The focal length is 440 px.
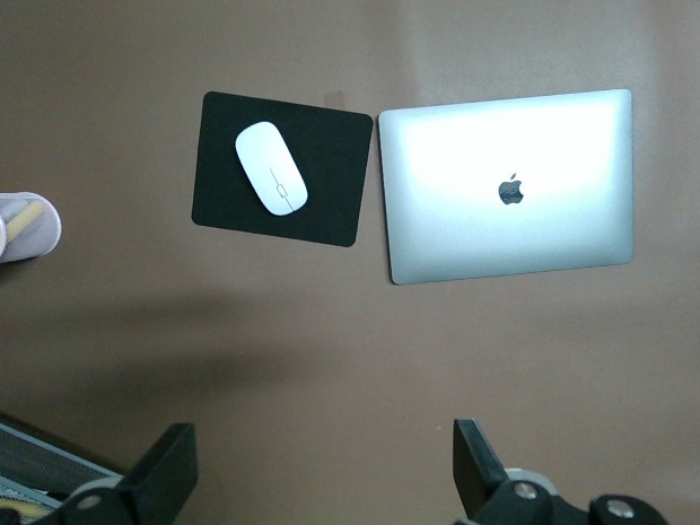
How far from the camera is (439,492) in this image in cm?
58.9

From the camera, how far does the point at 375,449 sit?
1.909ft

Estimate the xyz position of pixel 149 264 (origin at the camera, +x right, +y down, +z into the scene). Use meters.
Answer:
(-0.253, 0.003, 0.552)

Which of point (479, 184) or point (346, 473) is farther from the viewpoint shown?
point (346, 473)

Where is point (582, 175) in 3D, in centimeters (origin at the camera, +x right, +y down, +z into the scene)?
(28.2, -10.6, 52.6)

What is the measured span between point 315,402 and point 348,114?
36.7 cm

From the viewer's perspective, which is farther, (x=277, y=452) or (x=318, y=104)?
(x=277, y=452)

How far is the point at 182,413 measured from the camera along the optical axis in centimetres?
57.8

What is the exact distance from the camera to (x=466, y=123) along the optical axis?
20.44 inches

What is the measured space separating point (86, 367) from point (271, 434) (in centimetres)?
25.8

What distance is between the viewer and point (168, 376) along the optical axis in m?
0.57

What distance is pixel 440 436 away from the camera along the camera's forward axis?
578mm

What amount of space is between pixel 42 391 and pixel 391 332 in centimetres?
46.7

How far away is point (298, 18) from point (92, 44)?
24.7cm

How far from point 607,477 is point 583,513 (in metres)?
0.61

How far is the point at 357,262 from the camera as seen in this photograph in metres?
0.55

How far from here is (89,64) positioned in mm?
521

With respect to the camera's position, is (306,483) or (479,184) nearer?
(479,184)

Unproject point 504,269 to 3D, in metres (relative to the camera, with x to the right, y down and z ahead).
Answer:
(0.192, 0.009, 0.543)

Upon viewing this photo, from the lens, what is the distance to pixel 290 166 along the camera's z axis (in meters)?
0.52

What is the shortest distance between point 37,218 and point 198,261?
0.623 feet
